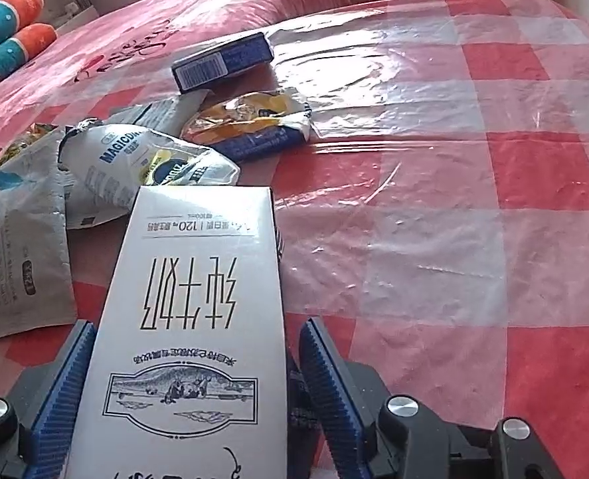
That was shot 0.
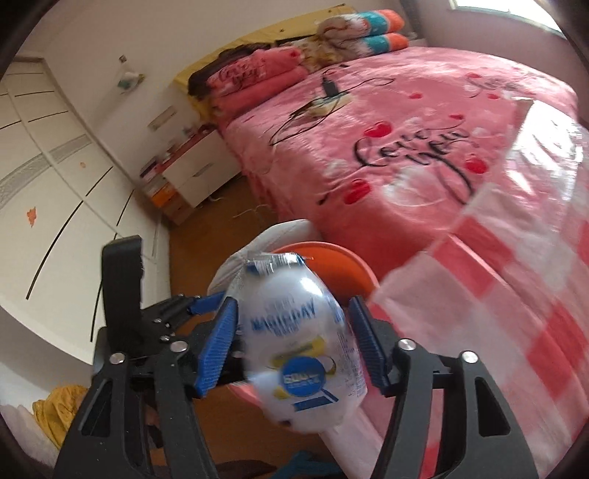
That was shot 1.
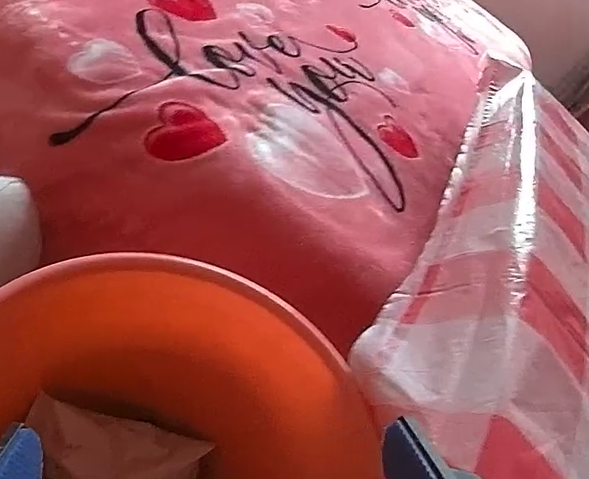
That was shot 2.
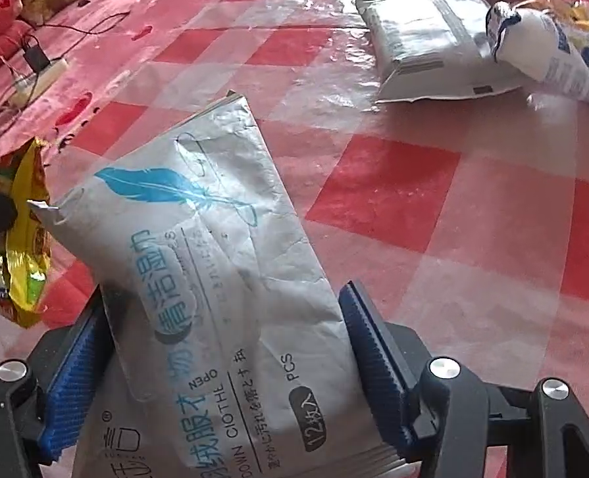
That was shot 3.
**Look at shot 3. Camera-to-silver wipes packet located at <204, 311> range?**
0.096 meters

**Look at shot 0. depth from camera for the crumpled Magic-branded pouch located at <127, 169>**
0.182 meters

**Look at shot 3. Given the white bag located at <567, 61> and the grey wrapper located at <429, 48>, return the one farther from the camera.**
the grey wrapper

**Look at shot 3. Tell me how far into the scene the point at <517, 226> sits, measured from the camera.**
0.145 meters

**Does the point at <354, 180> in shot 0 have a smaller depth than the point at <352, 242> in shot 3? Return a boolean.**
false

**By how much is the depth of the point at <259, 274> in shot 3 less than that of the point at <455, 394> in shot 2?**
0.078 meters

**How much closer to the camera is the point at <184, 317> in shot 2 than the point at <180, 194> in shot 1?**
1.297 meters

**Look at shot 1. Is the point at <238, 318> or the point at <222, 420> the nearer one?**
the point at <238, 318>

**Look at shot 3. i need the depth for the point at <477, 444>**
0.061 meters

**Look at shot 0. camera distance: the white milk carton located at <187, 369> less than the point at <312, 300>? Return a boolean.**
true

